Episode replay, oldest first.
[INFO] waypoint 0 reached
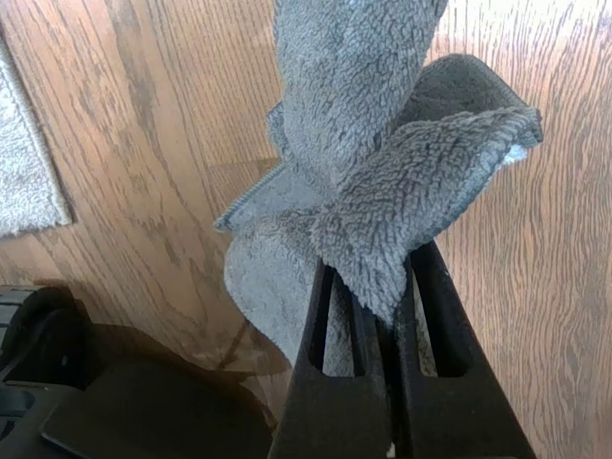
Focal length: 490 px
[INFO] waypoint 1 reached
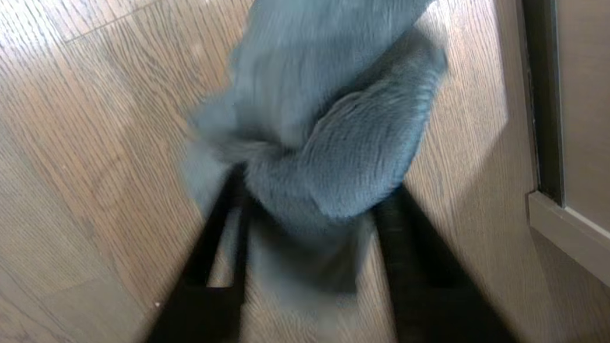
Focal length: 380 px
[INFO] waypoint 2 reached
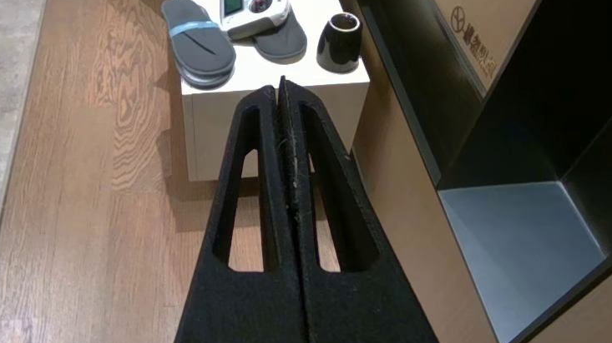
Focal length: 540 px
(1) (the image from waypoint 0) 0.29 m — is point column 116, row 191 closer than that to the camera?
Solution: no
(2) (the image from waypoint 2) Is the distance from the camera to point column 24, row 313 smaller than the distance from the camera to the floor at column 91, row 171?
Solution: yes
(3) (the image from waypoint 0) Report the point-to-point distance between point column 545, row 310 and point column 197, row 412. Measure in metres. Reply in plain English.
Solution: A straight line from point column 545, row 310 to point column 197, row 412 would be 0.380 m long.
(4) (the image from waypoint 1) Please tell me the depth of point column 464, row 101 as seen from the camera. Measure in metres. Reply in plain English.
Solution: The camera sees point column 464, row 101 at a depth of 0.488 m.
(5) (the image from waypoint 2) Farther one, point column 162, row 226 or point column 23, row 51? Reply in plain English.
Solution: Comparing how far point column 162, row 226 and point column 23, row 51 are from the camera, the farther is point column 23, row 51.
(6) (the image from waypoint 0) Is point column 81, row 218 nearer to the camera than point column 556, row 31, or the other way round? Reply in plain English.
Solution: The nearer to the camera, of point column 556, row 31 and point column 81, row 218, is point column 556, row 31.
